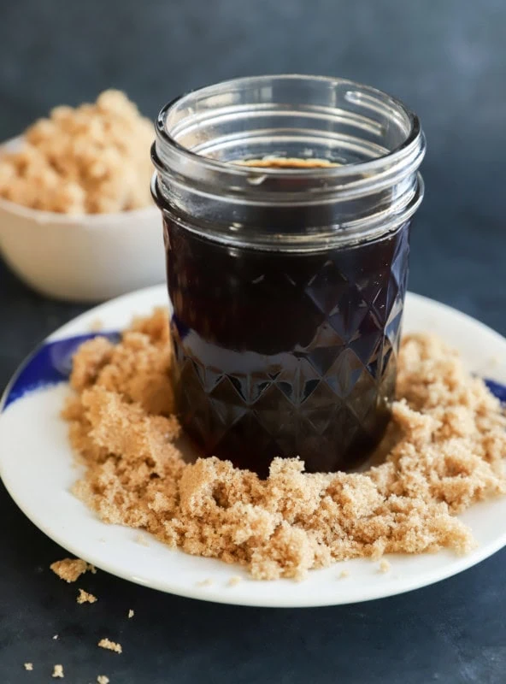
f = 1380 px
| width (the mason jar at [285, 263]) (inches) | 2.5 |
| larger item between the mason jar at [285, 263] and the brown sugar crumb at [70, 569] | mason jar |
| depth to the mason jar at [285, 263] (inches) | 13.7 |
